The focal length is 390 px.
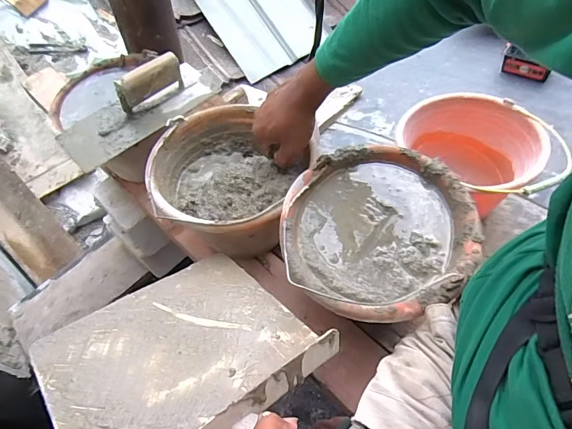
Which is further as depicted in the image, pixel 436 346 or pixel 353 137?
pixel 353 137

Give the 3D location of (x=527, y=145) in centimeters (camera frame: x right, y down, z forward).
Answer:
(50.8, -14.5, 81.6)

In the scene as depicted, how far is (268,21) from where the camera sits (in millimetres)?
1996

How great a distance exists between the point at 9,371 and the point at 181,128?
2.074ft

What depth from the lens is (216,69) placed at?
1.845 metres

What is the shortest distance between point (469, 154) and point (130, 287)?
878 millimetres

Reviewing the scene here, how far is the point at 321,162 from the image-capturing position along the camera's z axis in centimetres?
53.6

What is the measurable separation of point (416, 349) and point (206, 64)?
5.731ft

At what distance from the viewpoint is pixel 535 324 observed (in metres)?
0.272

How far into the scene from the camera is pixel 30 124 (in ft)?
5.029

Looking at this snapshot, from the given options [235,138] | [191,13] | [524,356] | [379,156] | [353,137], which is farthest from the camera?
[191,13]

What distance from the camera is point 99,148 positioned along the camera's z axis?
0.609m

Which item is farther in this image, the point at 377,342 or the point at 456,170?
the point at 456,170

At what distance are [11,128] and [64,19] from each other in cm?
57.7

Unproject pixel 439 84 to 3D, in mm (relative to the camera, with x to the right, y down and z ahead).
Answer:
(491, -415, 1239)

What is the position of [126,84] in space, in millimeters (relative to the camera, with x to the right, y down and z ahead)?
(-242, -198, 589)

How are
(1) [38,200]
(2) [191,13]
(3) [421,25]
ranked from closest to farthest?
(3) [421,25] → (1) [38,200] → (2) [191,13]

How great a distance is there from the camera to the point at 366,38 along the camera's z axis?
1.346 feet

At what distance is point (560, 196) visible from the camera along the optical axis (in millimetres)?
285

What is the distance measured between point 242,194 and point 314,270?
16.3cm

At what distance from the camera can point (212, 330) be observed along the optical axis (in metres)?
0.437

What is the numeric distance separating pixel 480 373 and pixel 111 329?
0.371 m
